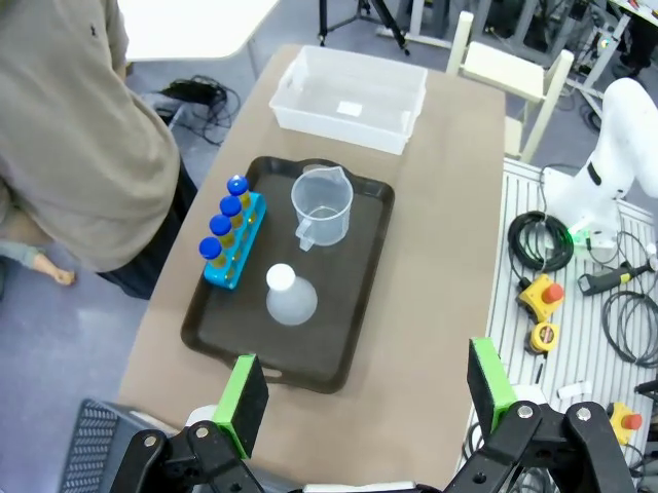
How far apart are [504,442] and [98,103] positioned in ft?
2.168

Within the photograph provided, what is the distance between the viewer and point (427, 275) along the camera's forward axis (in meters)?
0.648

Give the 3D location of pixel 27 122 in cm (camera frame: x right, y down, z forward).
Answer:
(-42.5, -18.1, 37.0)

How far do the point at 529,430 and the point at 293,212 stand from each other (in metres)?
0.638

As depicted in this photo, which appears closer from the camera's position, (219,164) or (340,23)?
(219,164)

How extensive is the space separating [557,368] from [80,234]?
103.0 centimetres

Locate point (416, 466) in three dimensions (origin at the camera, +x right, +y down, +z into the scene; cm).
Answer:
(13.6, 34.7, 52.6)

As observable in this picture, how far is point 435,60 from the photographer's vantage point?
2132mm

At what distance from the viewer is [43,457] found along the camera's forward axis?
1270 millimetres

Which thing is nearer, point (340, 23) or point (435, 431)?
point (435, 431)

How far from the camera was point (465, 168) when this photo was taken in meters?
0.732

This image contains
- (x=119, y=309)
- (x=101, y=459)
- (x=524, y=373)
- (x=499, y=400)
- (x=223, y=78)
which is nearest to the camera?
(x=499, y=400)

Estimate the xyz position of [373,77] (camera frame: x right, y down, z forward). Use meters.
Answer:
(0.096, -0.410, 0.809)

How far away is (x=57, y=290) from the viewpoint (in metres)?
1.618

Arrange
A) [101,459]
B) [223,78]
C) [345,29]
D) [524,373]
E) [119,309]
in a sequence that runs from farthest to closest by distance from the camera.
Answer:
[345,29], [223,78], [119,309], [524,373], [101,459]

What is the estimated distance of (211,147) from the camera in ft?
6.259

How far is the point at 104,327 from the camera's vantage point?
1541 millimetres

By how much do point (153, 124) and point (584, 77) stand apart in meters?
2.810

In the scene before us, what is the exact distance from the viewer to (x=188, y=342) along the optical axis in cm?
58.5

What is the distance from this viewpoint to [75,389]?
1.418 meters

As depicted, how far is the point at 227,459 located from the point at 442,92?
0.900m

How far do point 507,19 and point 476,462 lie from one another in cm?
268.7

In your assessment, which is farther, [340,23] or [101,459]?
[340,23]
